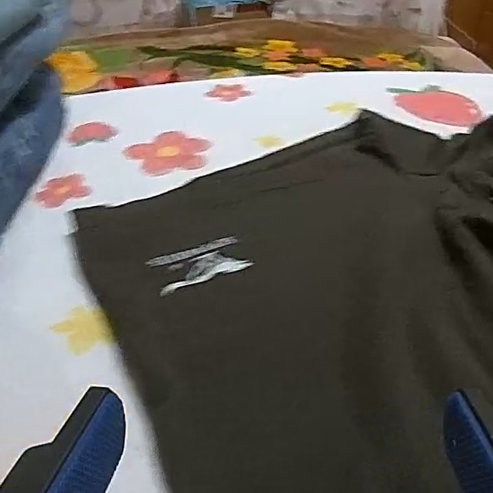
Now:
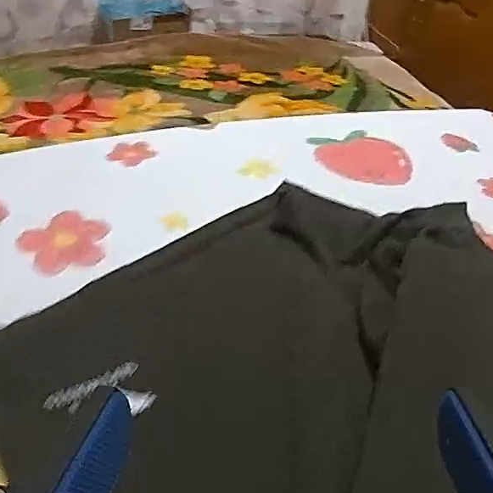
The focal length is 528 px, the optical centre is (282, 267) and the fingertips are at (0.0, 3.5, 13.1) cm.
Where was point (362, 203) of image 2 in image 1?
[439, 132]
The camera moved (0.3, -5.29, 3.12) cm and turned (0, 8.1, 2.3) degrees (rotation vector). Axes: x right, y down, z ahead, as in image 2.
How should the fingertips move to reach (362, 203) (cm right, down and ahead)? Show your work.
Same point in image 1: (439, 132)
Lens distortion: noticeable, but triangulation still works here
Corrected for the turn = (439, 132) rotated by (0, -8.1, -2.3) degrees = (355, 132)
Parallax in y = 132 - 203 = -71 px
Pixels from centre = 132 - 267 = -135 px
Depth = (focal length * move down - pixels from centre * move ahead) / parallax = (528 * (-5.29) - (-135) * 3.12) / (-71) = (-2793.12 - (-421.2)) / (-71) = -2371.92 / (-71) = 33.4 cm
Right of the camera = (x - centre x) * depth / focal length = (362 - 282) * 33.4 / 528 = 5.1 cm
Down from the camera = (y - centre y) * depth / focal length = (203 - 267) * 33.4 / 528 = -4.0 cm
Offset = (right, down, depth) - fingertips = (5.1, -4.0, 33.4) - (0.0, 3.5, 13.1) = (5.1, -7.5, 20.3) cm
If I closed now, would that point be between the fingertips? no
